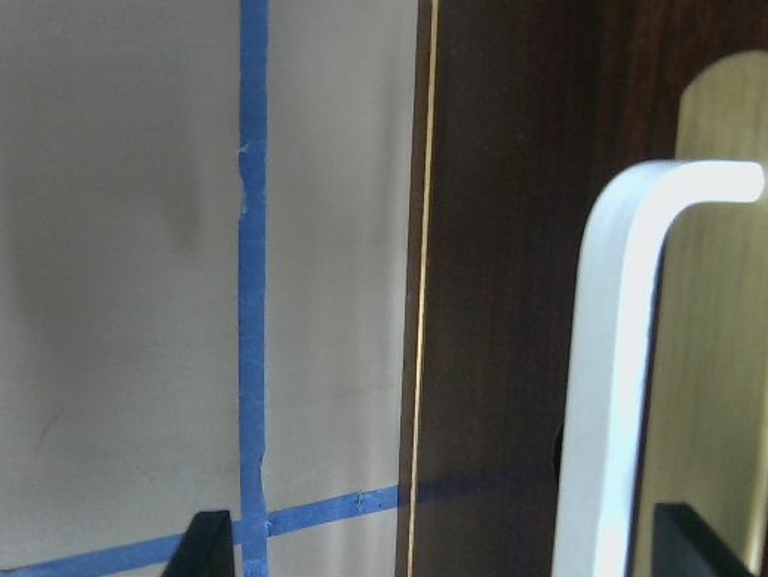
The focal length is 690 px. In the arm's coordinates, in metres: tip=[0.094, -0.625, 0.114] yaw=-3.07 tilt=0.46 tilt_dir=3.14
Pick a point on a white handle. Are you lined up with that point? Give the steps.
White handle: at (604, 407)
Where the gripper would land: (283, 387)
Gap right in the image ≈ 0.018 m
Gap up in the image ≈ 0.035 m (measured in the arm's xy plane; from this camera angle, the point appears below the landing spot)
Image right, in the arm's axes = (cos(yaw), sin(yaw)) = (cos(-3.07), sin(-3.07)) = (-0.997, -0.072)
Image up, in the arm's axes = (-sin(yaw), cos(yaw)) = (0.072, -0.997)
Move = gap right × image right + gap up × image up = 0.018 × (-0.997, -0.072) + 0.035 × (0.072, -0.997) = (-0.015, -0.036) m
Goal = tip + move = (0.094, -0.625) + (-0.015, -0.036) = (0.079, -0.661) m
Distance to move = √((-0.015)² + (-0.036)²) = 0.039 m
Lined up (within 0.02 m)? 0.039 ≥ 0.02, so no
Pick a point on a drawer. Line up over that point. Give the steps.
Drawer: at (500, 288)
Where the gripper would land: (283, 387)
Gap right in the image ≈ 0.053 m
Gap up in the image ≈ 0.043 m
Image right, in the arm's axes = (cos(yaw), sin(yaw)) = (cos(-3.07), sin(-3.07)) = (-0.997, -0.072)
Image up, in the arm's axes = (-sin(yaw), cos(yaw)) = (0.072, -0.997)
Move = gap right × image right + gap up × image up = 0.053 × (-0.997, -0.072) + 0.043 × (0.072, -0.997) = (-0.050, -0.047) m
Goal = tip + move = (0.094, -0.625) + (-0.050, -0.047) = (0.044, -0.672) m
Distance to move = √((-0.050)² + (-0.047)²) = 0.069 m
Lined up already (within 0.02 m)? 0.069 ≥ 0.02, so no
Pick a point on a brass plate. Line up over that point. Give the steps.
Brass plate: at (745, 362)
Where the gripper would land: (283, 387)
Gap right in the image ≈ 0.042 m
Gap up in the image ≈ 0.043 m
Image right, in the arm's axes = (cos(yaw), sin(yaw)) = (cos(-3.07), sin(-3.07)) = (-0.997, -0.072)
Image up, in the arm's axes = (-sin(yaw), cos(yaw)) = (0.072, -0.997)
Move = gap right × image right + gap up × image up = 0.042 × (-0.997, -0.072) + 0.043 × (0.072, -0.997) = (-0.039, -0.046) m
Goal = tip + move = (0.094, -0.625) + (-0.039, -0.046) = (0.055, -0.671) m
Distance to move = √((-0.039)² + (-0.046)²) = 0.060 m
Lined up already (within 0.02 m)? 0.060 ≥ 0.02, so no
